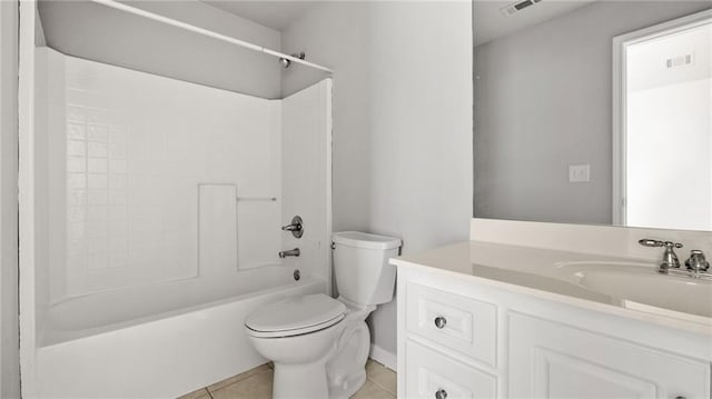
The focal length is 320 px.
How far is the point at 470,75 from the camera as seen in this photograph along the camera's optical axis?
1321mm

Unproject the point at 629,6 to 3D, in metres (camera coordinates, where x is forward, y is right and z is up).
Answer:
(0.94, 0.81, 0.57)

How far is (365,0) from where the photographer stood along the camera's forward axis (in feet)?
5.82

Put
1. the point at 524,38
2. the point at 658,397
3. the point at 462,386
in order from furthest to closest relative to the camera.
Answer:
the point at 524,38 → the point at 462,386 → the point at 658,397

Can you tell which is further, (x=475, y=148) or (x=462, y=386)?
(x=475, y=148)

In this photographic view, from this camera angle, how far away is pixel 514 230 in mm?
1153

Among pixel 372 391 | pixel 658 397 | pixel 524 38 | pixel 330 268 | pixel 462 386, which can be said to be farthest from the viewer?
pixel 330 268

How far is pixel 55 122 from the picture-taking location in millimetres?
1685

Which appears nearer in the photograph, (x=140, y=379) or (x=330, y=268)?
(x=140, y=379)

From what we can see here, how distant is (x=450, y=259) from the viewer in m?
0.90

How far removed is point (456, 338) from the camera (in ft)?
2.54

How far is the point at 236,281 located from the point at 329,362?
3.42 feet

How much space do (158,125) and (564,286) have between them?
2274mm

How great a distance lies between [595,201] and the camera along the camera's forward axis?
995 millimetres

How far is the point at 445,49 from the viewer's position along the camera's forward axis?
141 cm

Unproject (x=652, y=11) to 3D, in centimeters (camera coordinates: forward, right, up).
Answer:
(91, 85, 54)

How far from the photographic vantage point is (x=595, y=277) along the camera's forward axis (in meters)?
0.81

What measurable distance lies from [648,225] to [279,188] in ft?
7.05

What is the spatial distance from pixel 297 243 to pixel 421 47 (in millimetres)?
1450

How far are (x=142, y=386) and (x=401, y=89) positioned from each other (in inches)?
70.4

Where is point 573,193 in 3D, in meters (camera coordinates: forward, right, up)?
(1.04, 0.71, 0.02)

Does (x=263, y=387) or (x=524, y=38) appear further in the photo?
(x=263, y=387)

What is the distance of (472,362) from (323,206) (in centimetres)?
135
